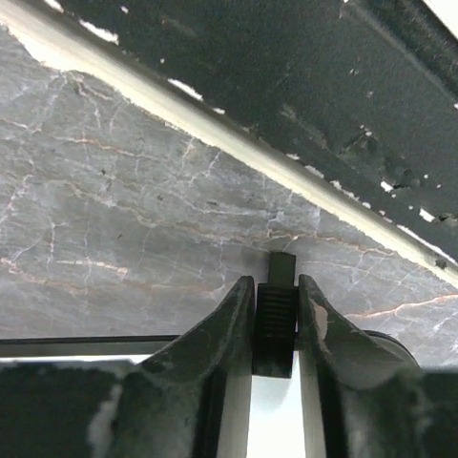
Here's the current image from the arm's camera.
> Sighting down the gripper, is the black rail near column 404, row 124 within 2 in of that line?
no
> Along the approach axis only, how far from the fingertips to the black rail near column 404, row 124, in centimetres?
~0.8 cm
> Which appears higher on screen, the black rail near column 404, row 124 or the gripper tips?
the black rail near column 404, row 124
